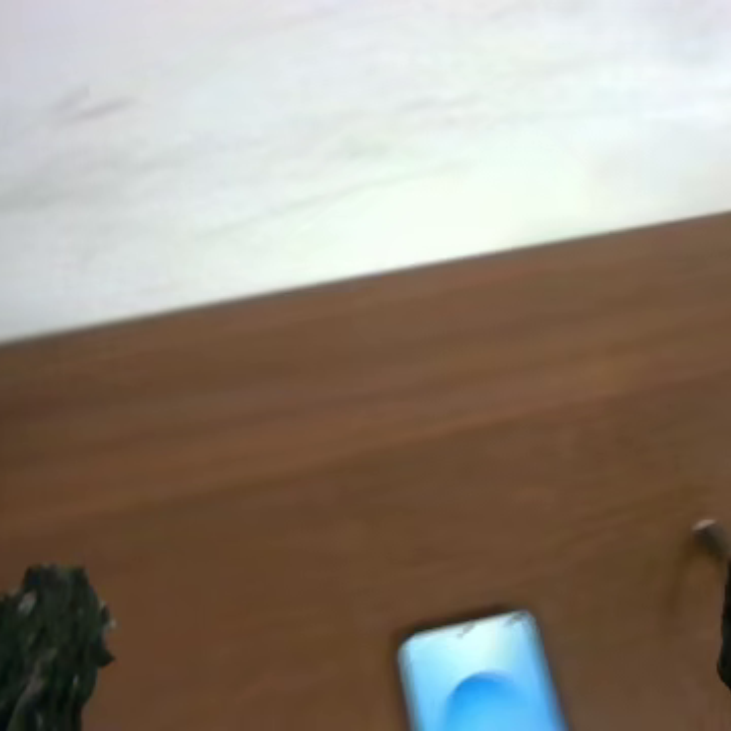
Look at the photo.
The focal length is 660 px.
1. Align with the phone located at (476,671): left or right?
right
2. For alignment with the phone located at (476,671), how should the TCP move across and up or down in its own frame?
3.3 cm right and 23.0 cm down
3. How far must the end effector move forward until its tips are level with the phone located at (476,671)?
17.4 cm
